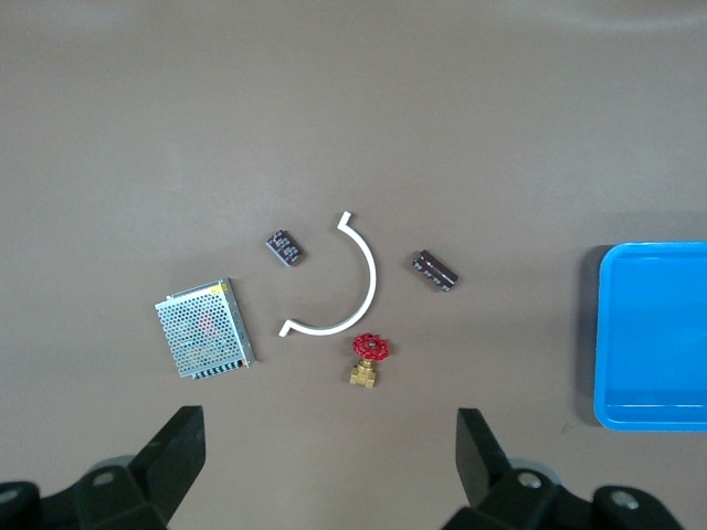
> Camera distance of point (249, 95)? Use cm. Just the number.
59.8
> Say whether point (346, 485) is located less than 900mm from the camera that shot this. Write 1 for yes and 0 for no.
1
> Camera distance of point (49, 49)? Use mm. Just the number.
601
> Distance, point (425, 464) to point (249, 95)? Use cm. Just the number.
59.8
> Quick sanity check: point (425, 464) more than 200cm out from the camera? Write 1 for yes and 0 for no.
0
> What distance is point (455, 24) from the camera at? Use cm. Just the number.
57.9
